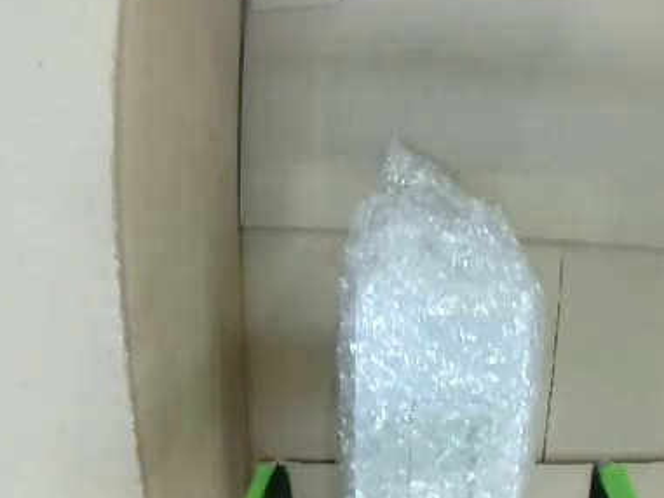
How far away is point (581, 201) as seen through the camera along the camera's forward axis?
0.223 m

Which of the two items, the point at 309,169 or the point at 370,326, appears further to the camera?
the point at 309,169

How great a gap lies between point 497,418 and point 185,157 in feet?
0.374

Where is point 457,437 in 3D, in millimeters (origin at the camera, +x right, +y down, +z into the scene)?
(33, 51, 163)

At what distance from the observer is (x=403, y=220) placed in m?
0.159

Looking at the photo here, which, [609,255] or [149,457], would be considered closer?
[149,457]

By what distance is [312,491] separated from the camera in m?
0.254

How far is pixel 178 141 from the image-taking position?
0.173 m

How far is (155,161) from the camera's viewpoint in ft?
0.515

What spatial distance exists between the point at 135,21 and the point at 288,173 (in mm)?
104

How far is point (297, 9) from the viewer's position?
0.224m

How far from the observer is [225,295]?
8.63 inches

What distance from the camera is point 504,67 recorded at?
0.219 m

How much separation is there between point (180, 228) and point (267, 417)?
106 mm

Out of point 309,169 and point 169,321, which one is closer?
point 169,321

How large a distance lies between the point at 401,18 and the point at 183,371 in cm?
14.4

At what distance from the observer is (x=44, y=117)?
0.130 metres

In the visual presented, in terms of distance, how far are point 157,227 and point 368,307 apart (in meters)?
0.058

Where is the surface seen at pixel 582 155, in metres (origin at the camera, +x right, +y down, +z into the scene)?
(0.092, -0.036, 0.221)

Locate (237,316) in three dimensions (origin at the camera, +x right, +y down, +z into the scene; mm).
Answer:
(-36, 25, 235)

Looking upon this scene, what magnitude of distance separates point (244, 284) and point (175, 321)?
0.071 m
